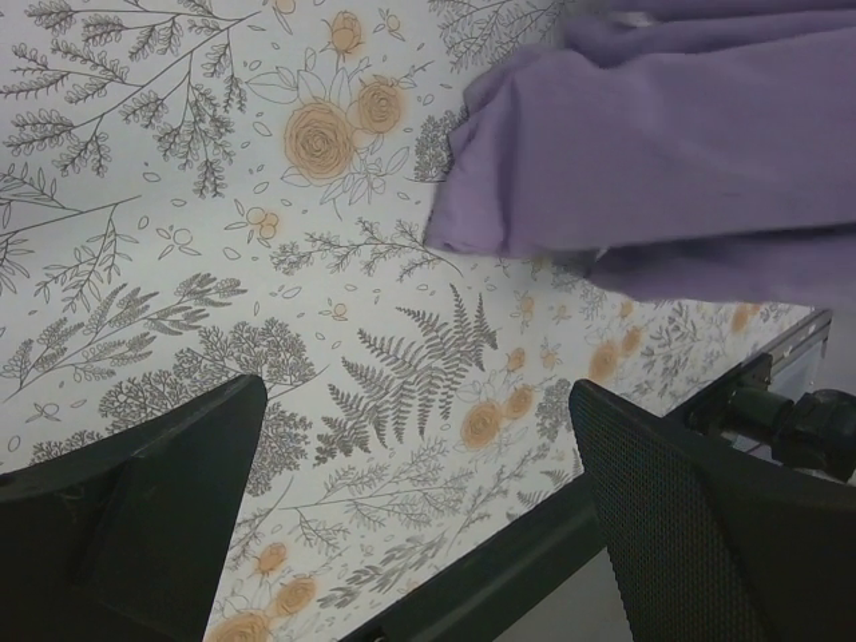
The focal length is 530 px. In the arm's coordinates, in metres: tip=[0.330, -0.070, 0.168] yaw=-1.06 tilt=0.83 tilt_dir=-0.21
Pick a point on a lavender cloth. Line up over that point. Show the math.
Lavender cloth: pixel (619, 141)
Going straight down, the gripper lands at: (239, 290)
Gap right in the picture ≈ 0.165 m
Gap up in the picture ≈ 0.075 m
Picture right, in the arm's axes = (cos(yaw), sin(yaw)) = (cos(-1.06), sin(-1.06)) = (0.489, -0.872)
Picture up, in the arm's axes = (-sin(yaw), cos(yaw)) = (0.872, 0.489)
Move = gap right × picture right + gap up × picture up = 0.165 × (0.489, -0.872) + 0.075 × (0.872, 0.489) = (0.146, -0.107) m
New position = tip + move = (0.330, -0.070) + (0.146, -0.107) = (0.476, -0.177) m
Distance to move = √(0.146² + (-0.107)²) = 0.181 m
Already lined up (within 0.02 m)? 0.181 ≥ 0.02, so no
